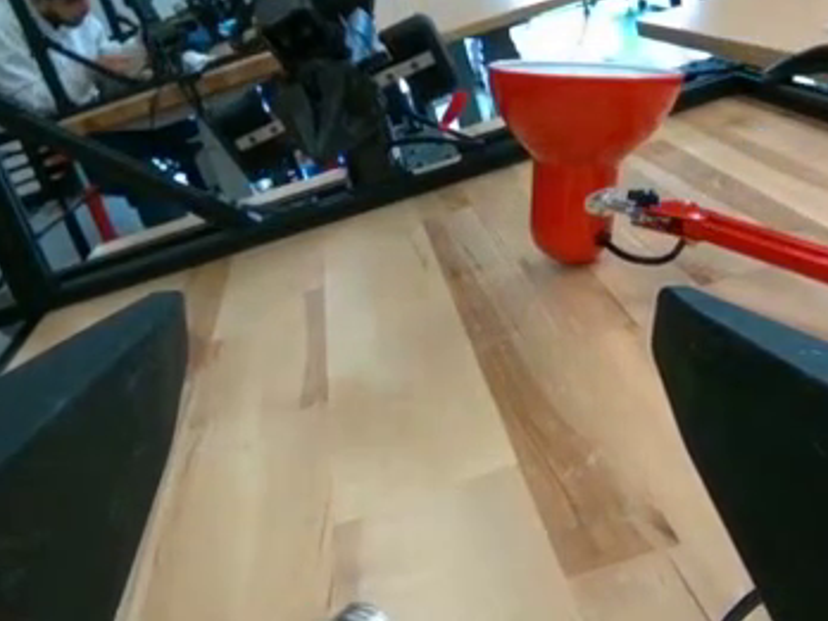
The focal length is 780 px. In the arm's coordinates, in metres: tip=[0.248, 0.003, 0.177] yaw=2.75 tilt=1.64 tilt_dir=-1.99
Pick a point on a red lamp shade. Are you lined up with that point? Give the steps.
Red lamp shade: at (588, 127)
Going straight down, the gripper lands: below the picture
Error right in the picture: about 0.098 m
Error up in the picture: about 0.354 m
Picture right, in the arm's axes = (cos(yaw), sin(yaw)) = (cos(2.75), sin(2.75)) = (-0.924, 0.382)
Picture up, in the arm's axes = (-sin(yaw), cos(yaw)) = (-0.382, -0.924)
Move = error right * picture right + error up * picture up = 0.098 * (-0.924, 0.382) + 0.354 * (-0.382, -0.924) = (-0.226, -0.290) m
New position = tip + move = (0.248, 0.003) + (-0.226, -0.290) = (0.022, -0.287) m
Distance to move = sqrt((-0.226)^2 + (-0.290)^2) = 0.368 m
Lined up (within 0.02 m)? 0.368 >= 0.02, so no
